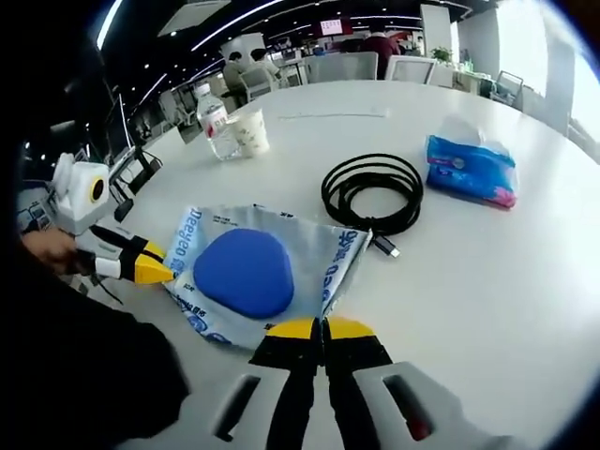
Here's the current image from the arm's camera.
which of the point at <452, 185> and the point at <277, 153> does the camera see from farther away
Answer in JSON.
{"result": "point at <277, 153>"}
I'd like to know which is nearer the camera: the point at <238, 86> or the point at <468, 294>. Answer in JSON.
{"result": "point at <468, 294>"}
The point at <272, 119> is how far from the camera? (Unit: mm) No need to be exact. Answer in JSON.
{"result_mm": 519}
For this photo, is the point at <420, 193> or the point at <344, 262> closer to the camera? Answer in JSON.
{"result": "point at <344, 262>"}
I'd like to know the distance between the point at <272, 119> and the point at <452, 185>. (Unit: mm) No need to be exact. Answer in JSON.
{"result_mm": 517}
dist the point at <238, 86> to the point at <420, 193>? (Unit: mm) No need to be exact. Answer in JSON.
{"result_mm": 3772}
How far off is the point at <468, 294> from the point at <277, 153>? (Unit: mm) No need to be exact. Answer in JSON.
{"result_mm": 365}
